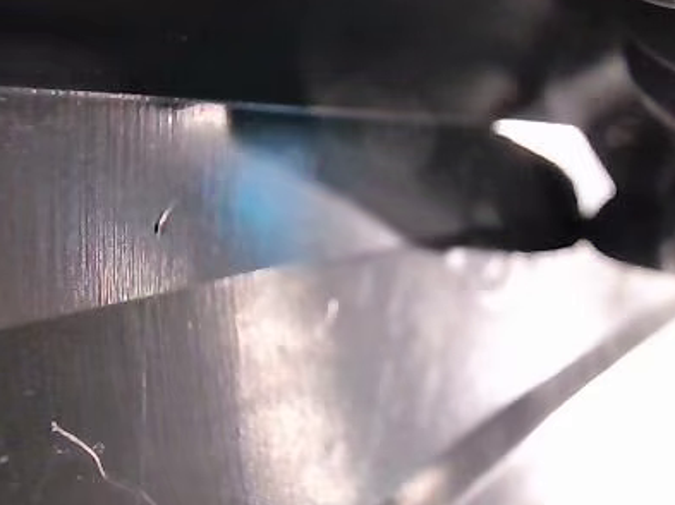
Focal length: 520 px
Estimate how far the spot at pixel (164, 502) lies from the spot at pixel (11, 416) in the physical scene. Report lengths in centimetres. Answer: 2.8
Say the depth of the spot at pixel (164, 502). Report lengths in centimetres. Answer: 9.2
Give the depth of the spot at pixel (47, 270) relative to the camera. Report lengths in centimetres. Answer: 8.7
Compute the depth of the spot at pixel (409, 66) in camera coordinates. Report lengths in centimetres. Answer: 10.0
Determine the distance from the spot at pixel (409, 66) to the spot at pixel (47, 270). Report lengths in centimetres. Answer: 7.1
